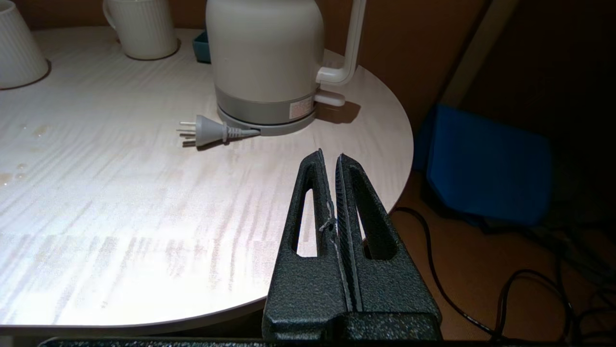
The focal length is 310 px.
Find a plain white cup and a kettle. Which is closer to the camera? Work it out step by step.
Plain white cup: pixel (140, 20), depth: about 48.4 cm
Kettle: pixel (266, 33), depth: about 30.8 cm
Depths: 30.8 < 48.4
Answer: kettle
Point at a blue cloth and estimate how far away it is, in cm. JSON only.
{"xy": [484, 159], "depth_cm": 68.0}
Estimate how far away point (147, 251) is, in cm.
26.8
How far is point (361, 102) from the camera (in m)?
0.465
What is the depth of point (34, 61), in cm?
44.7
